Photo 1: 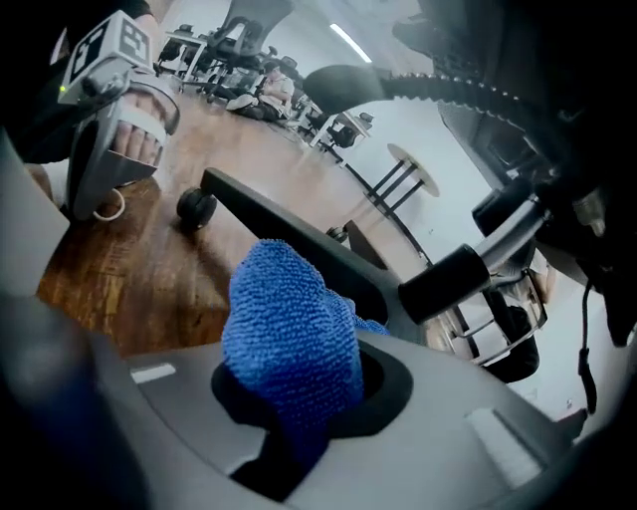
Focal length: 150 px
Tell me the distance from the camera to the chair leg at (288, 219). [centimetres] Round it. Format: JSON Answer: {"result_cm": 16}
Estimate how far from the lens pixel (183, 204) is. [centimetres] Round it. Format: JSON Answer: {"result_cm": 18}
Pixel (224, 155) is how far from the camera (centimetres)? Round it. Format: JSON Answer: {"result_cm": 43}
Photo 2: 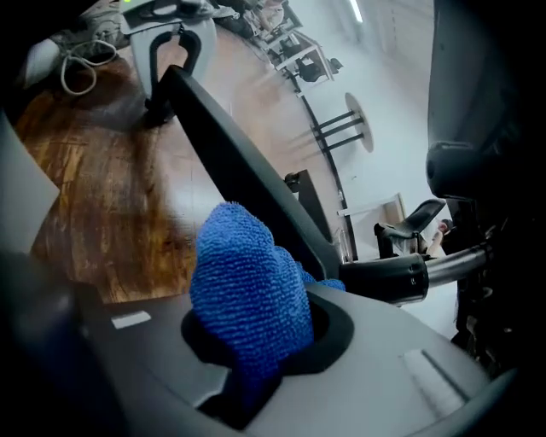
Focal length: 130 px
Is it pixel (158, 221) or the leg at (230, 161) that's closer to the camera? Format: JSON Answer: {"result": "leg at (230, 161)"}
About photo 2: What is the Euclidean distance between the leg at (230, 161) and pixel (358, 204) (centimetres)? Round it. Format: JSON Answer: {"result_cm": 263}
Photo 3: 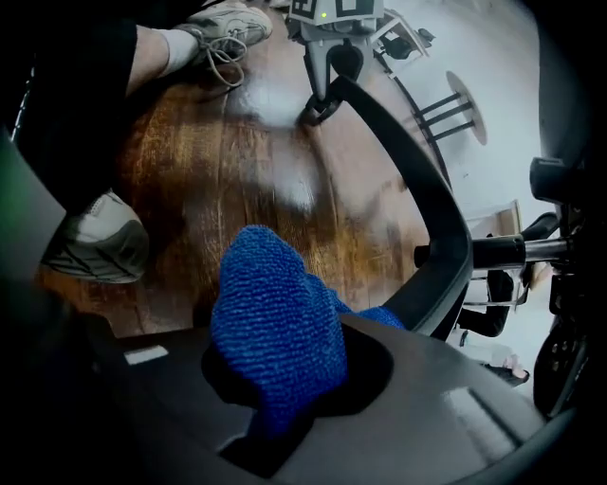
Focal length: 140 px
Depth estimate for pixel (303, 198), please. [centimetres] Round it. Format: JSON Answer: {"result_cm": 19}
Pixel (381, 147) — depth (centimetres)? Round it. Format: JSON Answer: {"result_cm": 36}
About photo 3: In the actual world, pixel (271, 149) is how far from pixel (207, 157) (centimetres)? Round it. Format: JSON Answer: {"result_cm": 8}
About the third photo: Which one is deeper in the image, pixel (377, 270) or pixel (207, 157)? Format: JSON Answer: {"result": "pixel (377, 270)"}
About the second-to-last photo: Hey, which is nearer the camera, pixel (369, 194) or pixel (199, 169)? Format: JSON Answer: {"result": "pixel (199, 169)"}
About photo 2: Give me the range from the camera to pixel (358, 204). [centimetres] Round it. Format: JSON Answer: {"result_cm": 213}
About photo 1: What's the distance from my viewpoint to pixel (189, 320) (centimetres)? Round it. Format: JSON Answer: {"result_cm": 15}
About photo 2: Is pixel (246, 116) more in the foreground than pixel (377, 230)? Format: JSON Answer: {"result": true}
